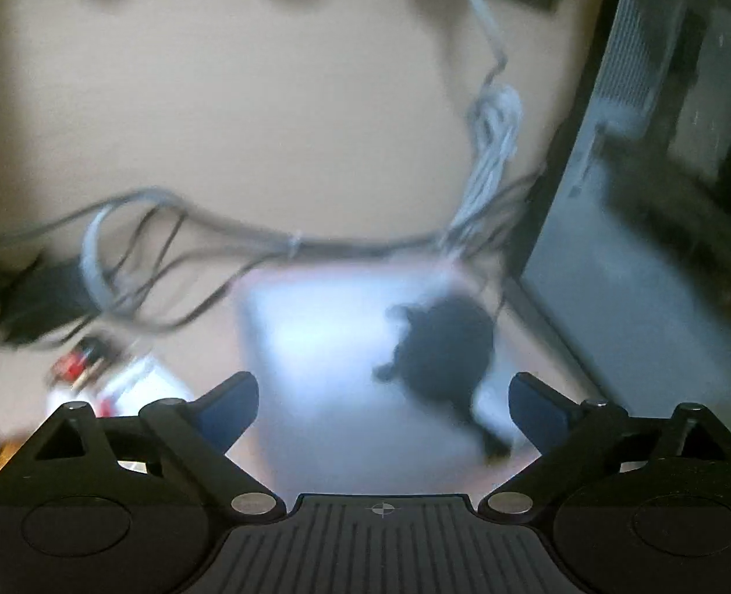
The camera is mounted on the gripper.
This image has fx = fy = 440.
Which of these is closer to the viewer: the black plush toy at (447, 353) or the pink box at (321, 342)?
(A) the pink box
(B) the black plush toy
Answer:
(B) the black plush toy
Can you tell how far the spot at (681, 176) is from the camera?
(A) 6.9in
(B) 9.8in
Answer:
(B) 9.8in
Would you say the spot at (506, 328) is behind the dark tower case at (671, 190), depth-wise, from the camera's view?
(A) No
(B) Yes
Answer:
(B) Yes
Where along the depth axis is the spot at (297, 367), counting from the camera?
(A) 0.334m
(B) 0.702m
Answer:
(A) 0.334m
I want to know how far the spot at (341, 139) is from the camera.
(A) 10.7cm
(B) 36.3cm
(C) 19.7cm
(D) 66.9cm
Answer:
(B) 36.3cm
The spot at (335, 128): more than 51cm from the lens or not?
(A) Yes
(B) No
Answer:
(B) No
